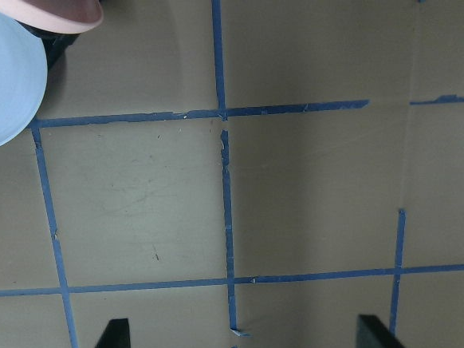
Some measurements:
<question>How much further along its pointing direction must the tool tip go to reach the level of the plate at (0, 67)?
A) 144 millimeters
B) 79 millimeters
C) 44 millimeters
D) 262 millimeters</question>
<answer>D</answer>
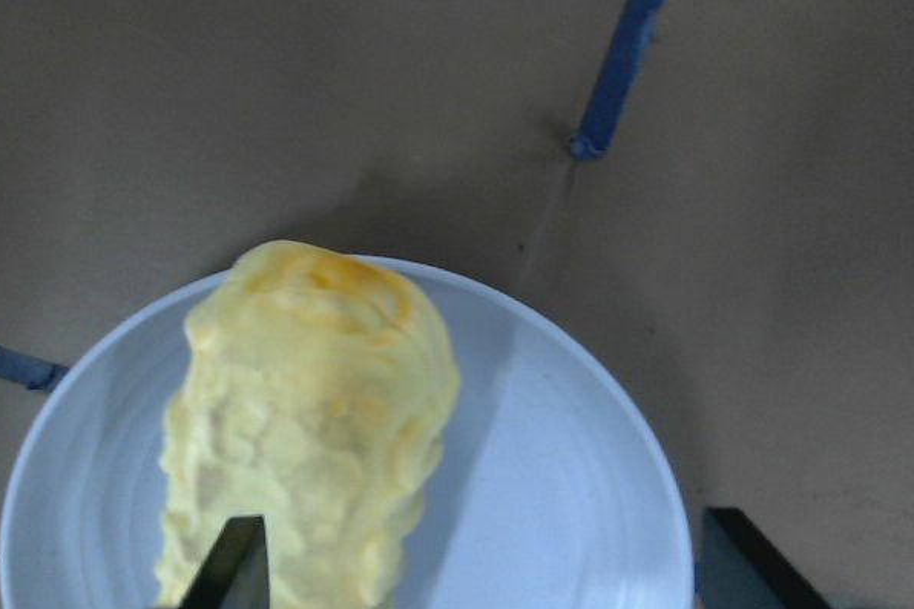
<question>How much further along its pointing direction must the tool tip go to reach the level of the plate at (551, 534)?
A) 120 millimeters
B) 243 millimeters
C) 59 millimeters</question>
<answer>C</answer>
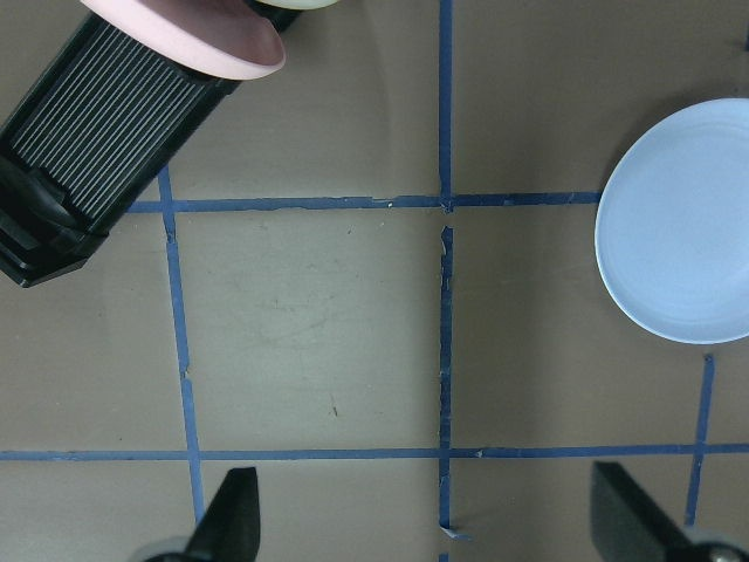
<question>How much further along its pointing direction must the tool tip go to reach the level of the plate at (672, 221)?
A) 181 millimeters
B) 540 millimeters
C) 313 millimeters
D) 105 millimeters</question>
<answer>C</answer>
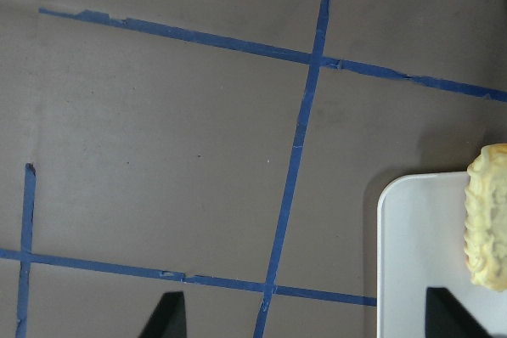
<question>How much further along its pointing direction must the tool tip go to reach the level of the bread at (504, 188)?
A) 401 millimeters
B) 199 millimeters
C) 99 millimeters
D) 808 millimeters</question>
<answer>B</answer>
